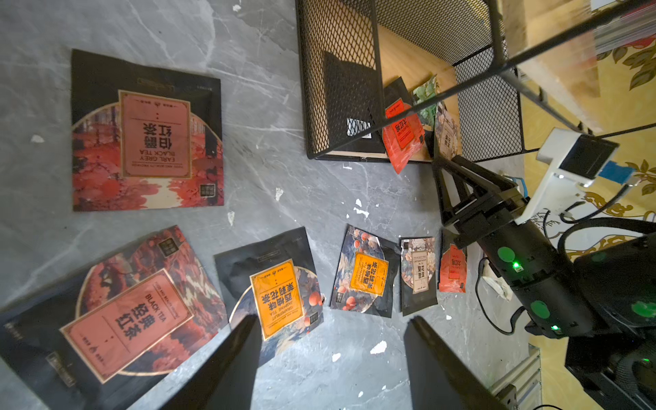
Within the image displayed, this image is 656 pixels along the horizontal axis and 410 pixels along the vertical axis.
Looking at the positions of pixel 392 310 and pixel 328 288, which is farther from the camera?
pixel 392 310

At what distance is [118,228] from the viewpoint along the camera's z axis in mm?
140

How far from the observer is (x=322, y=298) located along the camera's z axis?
8.74 inches

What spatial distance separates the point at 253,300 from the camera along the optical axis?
0.597 ft

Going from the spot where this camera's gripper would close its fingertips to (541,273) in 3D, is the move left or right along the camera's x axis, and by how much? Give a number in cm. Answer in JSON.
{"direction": "right", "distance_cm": 19.1}

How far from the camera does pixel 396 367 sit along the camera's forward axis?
28.0cm

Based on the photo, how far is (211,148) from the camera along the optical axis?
0.171m

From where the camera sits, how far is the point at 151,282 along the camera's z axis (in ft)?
0.479

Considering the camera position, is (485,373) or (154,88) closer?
(154,88)

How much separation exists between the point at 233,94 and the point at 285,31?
0.275ft

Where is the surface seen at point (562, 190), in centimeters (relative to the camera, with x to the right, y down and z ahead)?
(19.5, -0.7, 19.1)

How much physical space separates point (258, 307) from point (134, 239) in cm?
9.6

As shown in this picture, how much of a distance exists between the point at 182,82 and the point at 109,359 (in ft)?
0.553

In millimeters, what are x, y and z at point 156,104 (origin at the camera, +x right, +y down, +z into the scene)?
(-116, -59, 152)

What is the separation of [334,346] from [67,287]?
20.3 cm

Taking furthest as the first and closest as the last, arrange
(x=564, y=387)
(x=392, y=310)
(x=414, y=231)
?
1. (x=564, y=387)
2. (x=414, y=231)
3. (x=392, y=310)

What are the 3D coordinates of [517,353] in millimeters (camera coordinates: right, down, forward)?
(428, 329, 519)

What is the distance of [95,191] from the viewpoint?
13.4 centimetres

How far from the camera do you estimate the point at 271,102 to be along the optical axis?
0.668 feet

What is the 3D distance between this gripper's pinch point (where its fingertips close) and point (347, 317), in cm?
15.9

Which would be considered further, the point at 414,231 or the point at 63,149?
the point at 414,231

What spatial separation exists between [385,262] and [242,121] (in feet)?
0.684

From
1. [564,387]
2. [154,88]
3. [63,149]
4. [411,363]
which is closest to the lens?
[411,363]

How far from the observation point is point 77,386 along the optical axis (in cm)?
12.4

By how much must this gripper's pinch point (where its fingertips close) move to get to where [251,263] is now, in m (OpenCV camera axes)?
(-0.063, -0.002, 0.089)

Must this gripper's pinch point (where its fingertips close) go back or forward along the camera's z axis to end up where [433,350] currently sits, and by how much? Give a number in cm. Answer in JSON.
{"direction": "back", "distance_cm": 2.5}

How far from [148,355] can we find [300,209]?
0.140 m
